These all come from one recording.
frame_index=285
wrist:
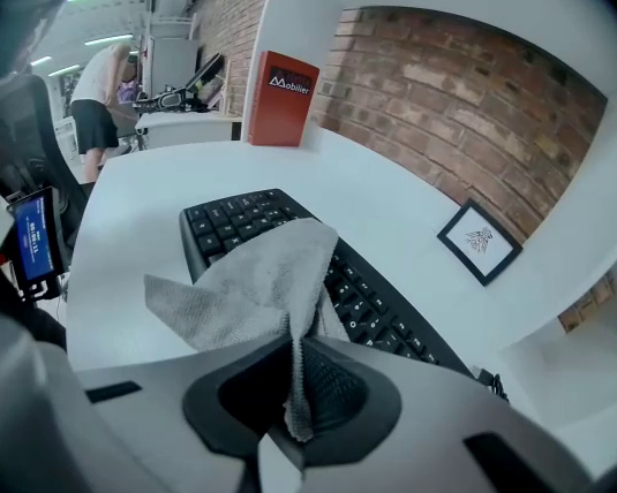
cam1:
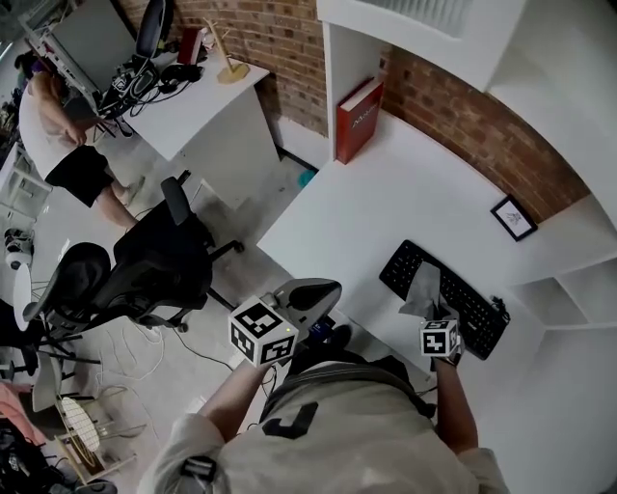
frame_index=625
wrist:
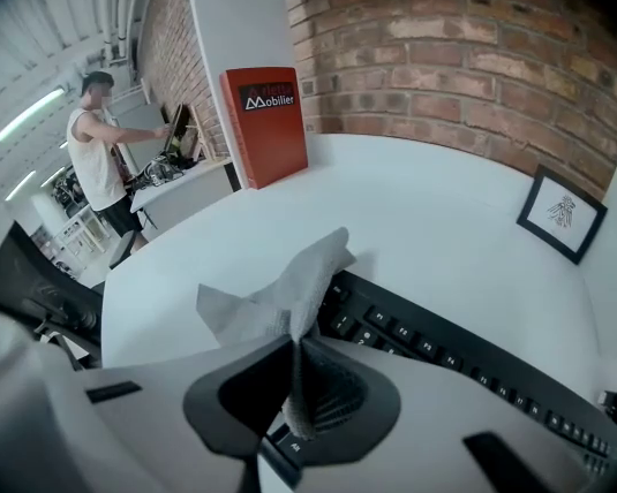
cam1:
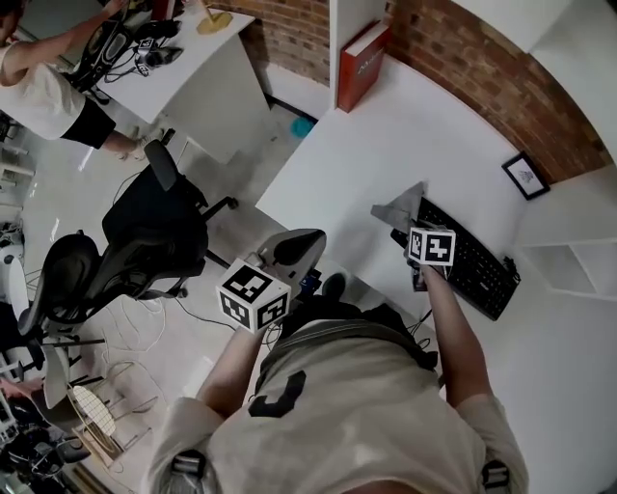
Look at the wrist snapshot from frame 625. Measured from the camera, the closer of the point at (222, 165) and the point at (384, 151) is the point at (384, 151).
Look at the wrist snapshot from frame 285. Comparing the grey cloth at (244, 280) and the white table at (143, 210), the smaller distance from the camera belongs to the grey cloth.
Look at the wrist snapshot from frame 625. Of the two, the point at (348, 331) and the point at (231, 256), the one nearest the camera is the point at (348, 331).
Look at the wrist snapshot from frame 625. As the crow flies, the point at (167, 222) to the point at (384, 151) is 38in.
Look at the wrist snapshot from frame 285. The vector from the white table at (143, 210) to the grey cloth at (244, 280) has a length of 7in.
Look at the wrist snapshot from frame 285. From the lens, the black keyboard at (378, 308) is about 6in away.
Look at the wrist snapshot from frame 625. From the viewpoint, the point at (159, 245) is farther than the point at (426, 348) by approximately 7in.
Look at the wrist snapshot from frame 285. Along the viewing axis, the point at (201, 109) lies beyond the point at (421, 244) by 23in.
